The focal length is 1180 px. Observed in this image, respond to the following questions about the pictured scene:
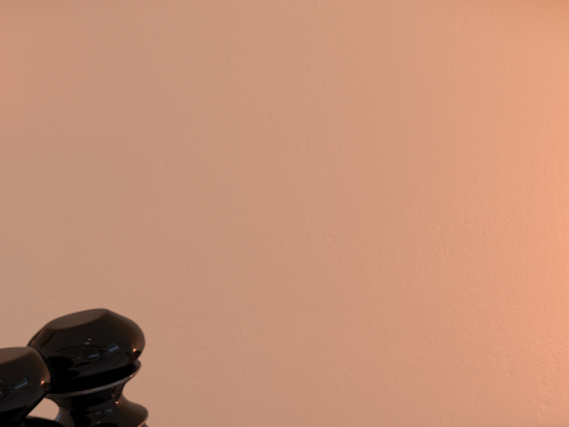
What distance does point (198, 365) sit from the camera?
9.42 ft

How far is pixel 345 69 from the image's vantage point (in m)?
2.67

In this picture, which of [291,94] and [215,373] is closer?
[291,94]

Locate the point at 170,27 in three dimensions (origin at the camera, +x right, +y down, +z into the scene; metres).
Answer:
(-0.26, -0.43, 2.71)

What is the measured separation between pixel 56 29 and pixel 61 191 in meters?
0.38

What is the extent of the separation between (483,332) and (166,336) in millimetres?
756

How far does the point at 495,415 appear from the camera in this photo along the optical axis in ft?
9.16

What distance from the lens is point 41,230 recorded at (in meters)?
2.85

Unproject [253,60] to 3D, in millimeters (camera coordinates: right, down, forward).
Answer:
(-69, -350, 2693)

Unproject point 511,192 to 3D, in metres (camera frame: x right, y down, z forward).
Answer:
(0.52, -0.05, 2.66)

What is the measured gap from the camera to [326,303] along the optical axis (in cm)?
279

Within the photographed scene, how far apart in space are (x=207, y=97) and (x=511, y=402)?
3.33 feet

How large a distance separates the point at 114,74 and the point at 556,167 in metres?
1.04

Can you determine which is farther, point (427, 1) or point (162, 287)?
point (162, 287)

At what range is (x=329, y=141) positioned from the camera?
2704mm

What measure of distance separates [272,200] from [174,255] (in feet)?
0.89

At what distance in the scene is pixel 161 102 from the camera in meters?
2.74

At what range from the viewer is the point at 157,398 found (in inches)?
115

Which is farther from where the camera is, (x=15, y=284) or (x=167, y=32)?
(x=15, y=284)

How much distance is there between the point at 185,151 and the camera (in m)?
2.76

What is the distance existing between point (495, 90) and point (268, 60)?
0.52 m
